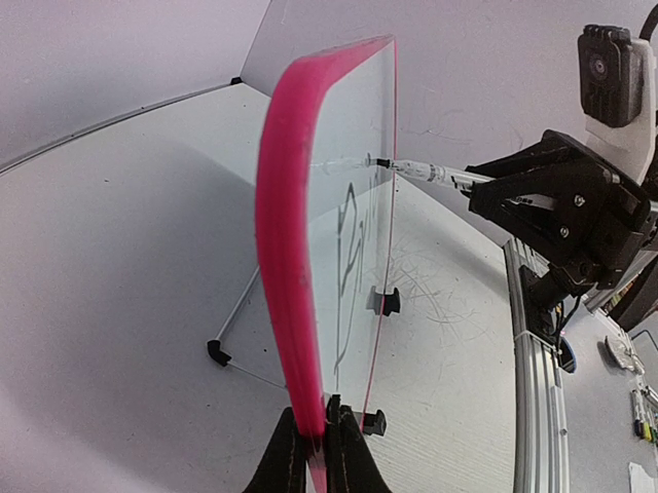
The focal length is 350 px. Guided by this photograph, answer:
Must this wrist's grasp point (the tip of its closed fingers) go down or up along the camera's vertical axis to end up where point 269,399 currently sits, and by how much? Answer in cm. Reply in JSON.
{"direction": "down", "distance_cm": 8.7}

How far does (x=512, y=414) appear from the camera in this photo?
379 mm

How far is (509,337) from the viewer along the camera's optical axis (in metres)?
0.496

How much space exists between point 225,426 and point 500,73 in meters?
0.717

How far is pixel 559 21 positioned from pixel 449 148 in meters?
0.365

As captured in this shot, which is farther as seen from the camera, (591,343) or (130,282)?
(591,343)

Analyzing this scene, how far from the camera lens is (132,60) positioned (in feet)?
1.430

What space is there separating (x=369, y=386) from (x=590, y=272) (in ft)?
0.790

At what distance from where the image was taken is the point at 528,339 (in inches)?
19.35

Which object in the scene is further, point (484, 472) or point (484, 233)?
point (484, 233)

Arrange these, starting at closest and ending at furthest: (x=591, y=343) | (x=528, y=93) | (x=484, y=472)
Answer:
(x=484, y=472) < (x=528, y=93) < (x=591, y=343)

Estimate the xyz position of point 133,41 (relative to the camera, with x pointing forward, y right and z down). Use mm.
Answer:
(413, -278, -296)

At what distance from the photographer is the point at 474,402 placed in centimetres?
37.1

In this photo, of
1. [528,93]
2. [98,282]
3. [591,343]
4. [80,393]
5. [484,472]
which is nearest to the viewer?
[80,393]

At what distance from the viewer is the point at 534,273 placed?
0.652 metres

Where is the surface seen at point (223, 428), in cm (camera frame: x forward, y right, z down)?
(24.6, -7.7, 15.1)

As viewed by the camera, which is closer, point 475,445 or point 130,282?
point 130,282

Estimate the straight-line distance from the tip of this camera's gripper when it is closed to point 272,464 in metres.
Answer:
0.032

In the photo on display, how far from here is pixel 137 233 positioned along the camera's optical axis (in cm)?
34.0

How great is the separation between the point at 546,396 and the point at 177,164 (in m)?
0.633

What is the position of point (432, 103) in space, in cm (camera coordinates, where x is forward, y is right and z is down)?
(65.5, 23.0, -28.0)

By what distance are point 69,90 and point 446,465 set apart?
0.645m

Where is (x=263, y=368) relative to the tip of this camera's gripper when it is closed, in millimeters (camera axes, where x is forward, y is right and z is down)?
(208, -52, 65)

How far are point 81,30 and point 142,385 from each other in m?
0.423

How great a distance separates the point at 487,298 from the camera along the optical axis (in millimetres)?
546

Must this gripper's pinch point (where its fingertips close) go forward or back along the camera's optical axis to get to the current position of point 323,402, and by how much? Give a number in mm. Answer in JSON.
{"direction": "back", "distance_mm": 24}

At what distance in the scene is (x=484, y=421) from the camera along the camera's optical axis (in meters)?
0.354
